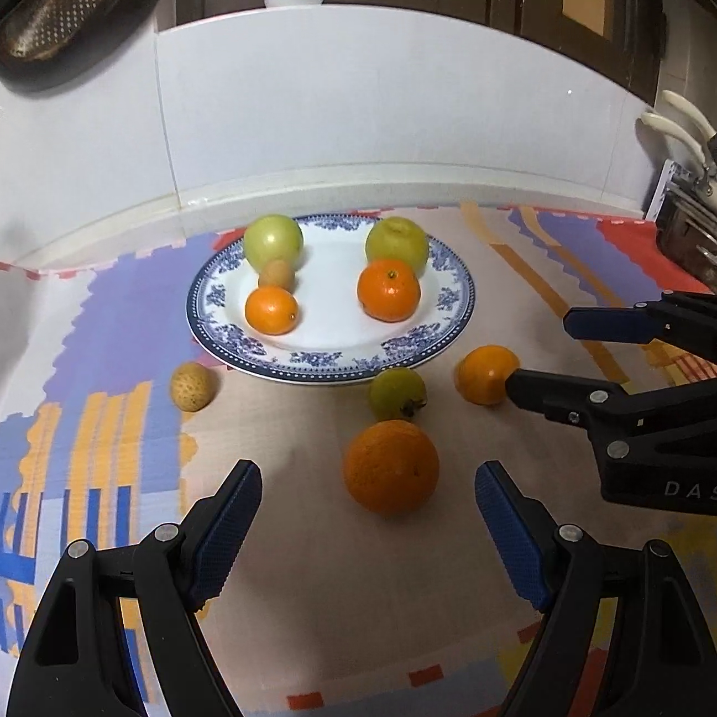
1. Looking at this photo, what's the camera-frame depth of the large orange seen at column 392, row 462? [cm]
12.7
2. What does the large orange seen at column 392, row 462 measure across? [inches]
1.5
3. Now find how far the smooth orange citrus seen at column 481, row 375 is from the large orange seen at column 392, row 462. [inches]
3.0
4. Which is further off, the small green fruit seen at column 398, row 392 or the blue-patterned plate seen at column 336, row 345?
blue-patterned plate
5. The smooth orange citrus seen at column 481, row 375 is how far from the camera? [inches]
6.8
